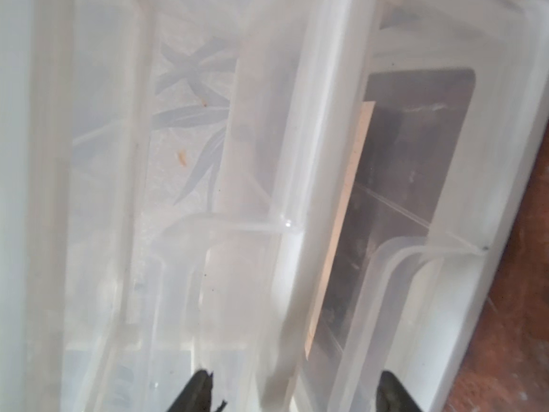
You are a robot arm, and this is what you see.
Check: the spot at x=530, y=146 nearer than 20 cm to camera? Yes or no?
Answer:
yes
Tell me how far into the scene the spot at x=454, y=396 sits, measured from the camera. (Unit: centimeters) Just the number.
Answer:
11.6
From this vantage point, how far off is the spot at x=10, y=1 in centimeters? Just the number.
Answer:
5.3
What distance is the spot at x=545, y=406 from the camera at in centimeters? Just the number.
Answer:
8.8
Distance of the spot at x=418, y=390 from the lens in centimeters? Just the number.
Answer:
12.7
